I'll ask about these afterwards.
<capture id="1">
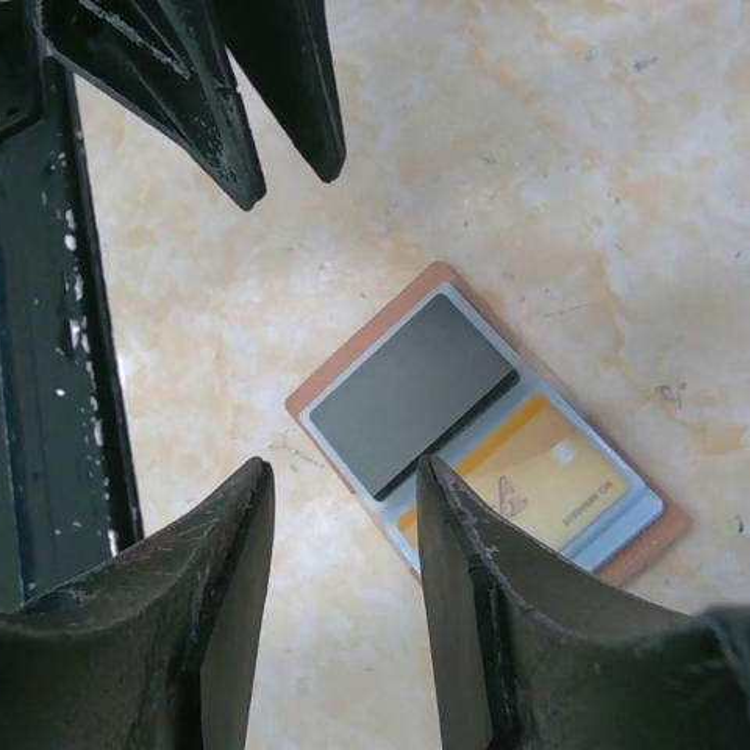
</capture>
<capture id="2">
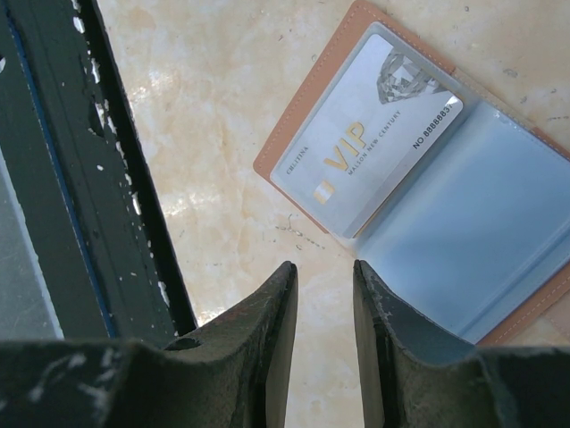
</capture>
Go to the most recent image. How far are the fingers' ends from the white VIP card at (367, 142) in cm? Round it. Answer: 7
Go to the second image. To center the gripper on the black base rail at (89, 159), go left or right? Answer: left
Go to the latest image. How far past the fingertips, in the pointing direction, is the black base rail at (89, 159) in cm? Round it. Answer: 12
